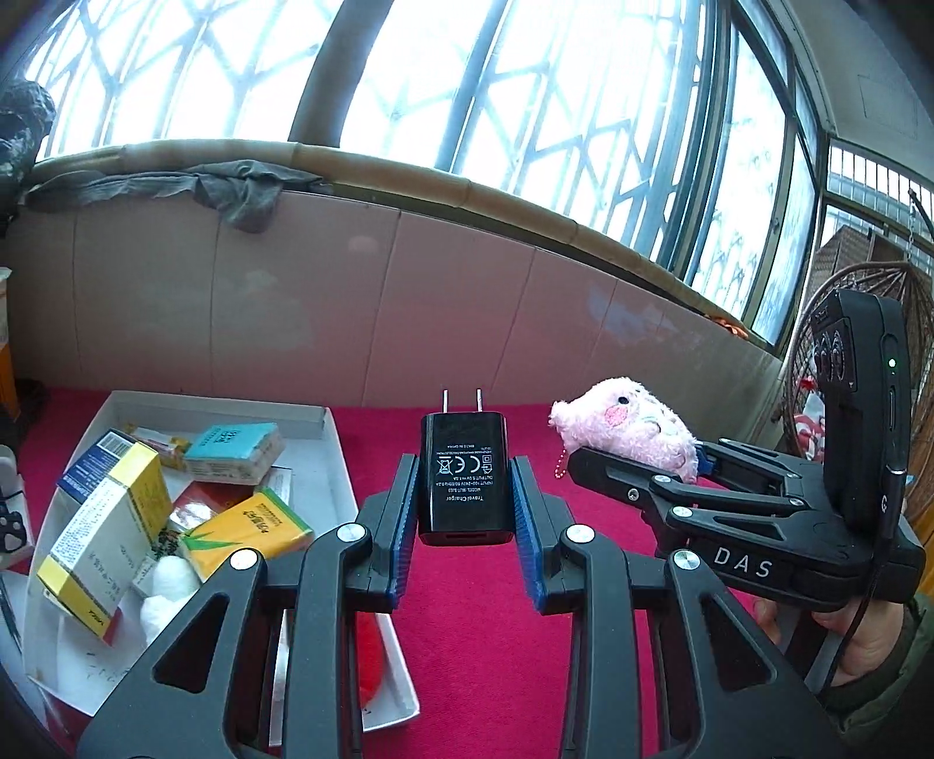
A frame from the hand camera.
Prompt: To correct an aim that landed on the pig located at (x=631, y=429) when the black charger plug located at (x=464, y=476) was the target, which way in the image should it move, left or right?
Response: left

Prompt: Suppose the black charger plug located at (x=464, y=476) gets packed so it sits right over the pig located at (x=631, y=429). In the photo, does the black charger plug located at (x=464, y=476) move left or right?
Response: right

